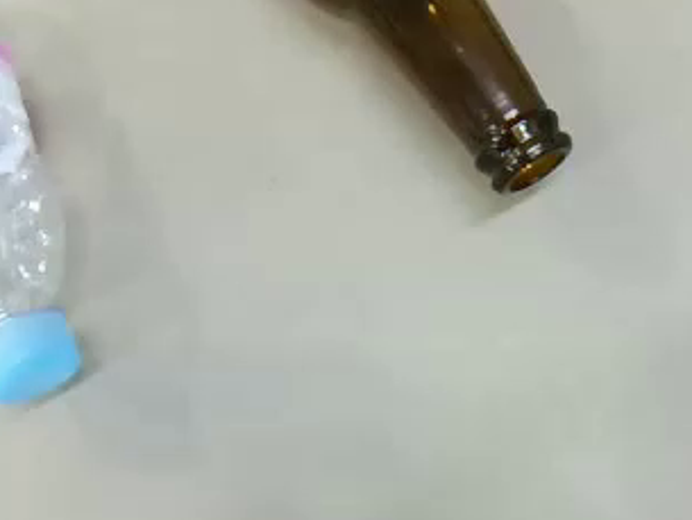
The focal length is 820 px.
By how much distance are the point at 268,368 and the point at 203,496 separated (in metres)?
0.040

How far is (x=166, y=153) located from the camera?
0.246m

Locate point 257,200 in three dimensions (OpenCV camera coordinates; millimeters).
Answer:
(-26, -18, 238)

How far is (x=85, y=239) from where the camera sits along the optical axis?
0.792 ft

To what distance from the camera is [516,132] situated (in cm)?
21.9

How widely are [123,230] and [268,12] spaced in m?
0.083

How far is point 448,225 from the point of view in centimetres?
23.0

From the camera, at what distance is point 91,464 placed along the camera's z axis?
0.730ft

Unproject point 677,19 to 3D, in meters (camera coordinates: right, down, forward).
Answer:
(0.104, -0.080, 0.241)

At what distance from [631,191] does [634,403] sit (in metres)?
0.061

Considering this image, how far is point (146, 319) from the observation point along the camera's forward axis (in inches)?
9.14

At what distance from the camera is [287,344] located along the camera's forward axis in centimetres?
22.5

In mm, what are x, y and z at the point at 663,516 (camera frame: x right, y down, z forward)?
(87, 67, 203)

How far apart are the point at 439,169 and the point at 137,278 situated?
3.66 inches

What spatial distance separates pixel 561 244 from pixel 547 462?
6.1 centimetres

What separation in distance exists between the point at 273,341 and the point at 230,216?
0.040m

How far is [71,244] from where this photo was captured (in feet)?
0.797

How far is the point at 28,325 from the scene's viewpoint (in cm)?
21.9
